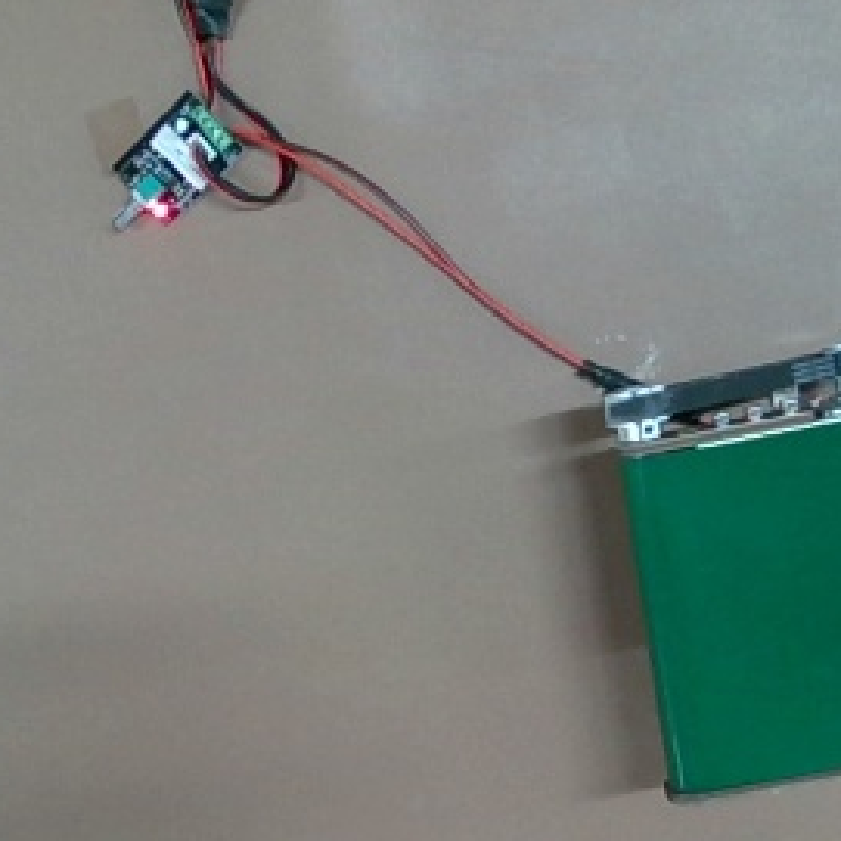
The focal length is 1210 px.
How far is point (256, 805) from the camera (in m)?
0.595
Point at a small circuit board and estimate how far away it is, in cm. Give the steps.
Position in the image: (175, 159)
Endpoints: (115, 222), (218, 119)
Size in the image = √((218 − 115)² + (222 − 119)²) = 146 px
True size ≈ 6.5 cm
Distance = focal length × true size / size in the image = 1210 × 6.5 / 146 = 53.9 cm
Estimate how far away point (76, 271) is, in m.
0.549
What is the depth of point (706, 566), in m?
0.503
